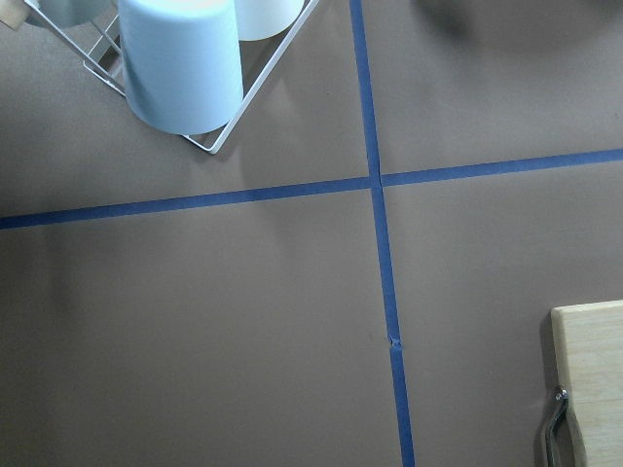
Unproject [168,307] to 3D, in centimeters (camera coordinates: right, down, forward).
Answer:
(-11.6, 5.8, 36.8)

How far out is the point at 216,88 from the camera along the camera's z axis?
0.860ft

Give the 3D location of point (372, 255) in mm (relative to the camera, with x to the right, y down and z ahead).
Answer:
(49, 16, 368)

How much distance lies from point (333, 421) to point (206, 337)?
0.401 ft

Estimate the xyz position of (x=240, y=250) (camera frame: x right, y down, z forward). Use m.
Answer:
(-0.058, 0.012, 0.370)

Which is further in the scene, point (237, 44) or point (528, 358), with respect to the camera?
point (528, 358)

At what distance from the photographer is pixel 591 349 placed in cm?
34.7

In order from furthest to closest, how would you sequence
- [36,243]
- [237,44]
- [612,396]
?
[36,243] → [612,396] → [237,44]

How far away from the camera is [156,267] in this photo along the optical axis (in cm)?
37.0

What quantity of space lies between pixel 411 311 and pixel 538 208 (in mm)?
133

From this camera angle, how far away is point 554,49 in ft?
1.22

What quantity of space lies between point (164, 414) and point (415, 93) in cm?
33.1

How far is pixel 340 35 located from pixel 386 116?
3.07 inches

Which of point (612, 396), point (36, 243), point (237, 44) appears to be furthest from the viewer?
point (36, 243)

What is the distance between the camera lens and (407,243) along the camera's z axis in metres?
0.37

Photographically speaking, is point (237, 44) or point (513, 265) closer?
point (237, 44)

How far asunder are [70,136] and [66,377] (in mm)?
198

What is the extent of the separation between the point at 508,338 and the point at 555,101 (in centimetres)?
19.7

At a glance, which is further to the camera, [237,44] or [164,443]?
[164,443]

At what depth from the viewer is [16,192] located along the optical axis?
375 millimetres

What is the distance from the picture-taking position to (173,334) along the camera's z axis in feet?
1.21

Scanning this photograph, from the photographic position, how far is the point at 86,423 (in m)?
0.36

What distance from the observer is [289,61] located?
37.5 cm
